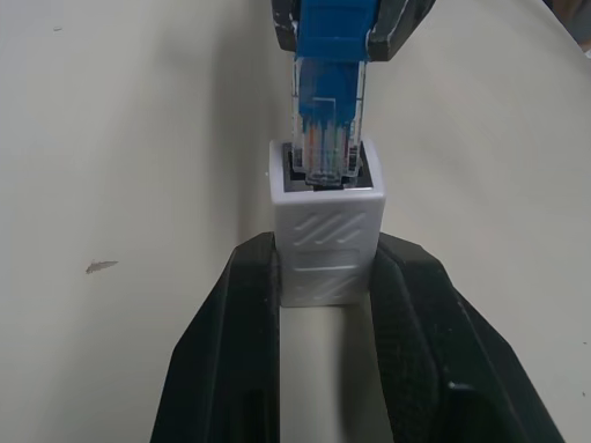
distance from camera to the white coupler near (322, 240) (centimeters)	8.6
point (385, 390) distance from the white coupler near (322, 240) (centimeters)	2.8
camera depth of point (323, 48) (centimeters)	7.2
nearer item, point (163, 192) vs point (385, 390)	point (385, 390)
